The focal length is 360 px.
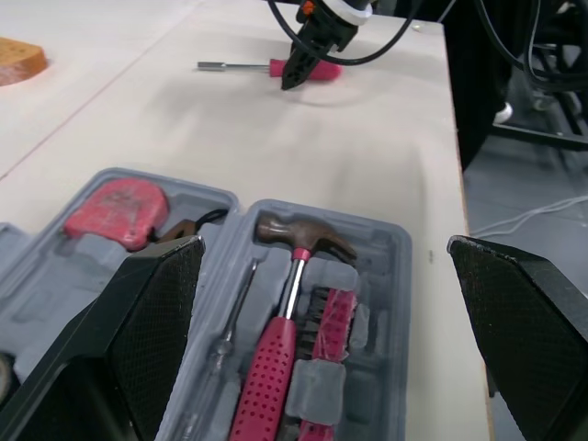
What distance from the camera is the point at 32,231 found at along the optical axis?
0.256 meters

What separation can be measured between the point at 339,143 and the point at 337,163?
1.13 inches

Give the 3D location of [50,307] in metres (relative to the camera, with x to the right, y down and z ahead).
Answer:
(-0.148, 0.052, 0.215)

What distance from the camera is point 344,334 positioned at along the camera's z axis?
20.1 centimetres

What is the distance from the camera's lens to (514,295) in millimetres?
73

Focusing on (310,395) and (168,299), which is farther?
(310,395)

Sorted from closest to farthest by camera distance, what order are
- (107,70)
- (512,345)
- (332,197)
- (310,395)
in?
(512,345), (310,395), (332,197), (107,70)

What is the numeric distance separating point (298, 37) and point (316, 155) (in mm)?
126

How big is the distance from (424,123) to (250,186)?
202mm

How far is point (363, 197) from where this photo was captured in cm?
30.2

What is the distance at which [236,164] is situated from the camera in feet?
1.045

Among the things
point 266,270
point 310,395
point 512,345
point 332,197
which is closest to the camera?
point 512,345

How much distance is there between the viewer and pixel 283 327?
0.204 metres

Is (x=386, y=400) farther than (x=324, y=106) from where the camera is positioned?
No

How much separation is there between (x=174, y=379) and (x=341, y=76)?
416 mm

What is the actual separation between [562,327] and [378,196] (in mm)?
248

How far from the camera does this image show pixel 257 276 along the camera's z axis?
0.226m

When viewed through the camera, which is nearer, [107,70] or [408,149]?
[408,149]

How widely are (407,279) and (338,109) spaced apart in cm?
22.5

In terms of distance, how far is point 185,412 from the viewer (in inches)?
6.94

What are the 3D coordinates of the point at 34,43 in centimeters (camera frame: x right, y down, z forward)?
(-33.2, -22.5, 45.5)

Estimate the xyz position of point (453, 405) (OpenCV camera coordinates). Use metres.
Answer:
(0.087, 0.102, 0.199)

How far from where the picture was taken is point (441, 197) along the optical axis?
1.007ft
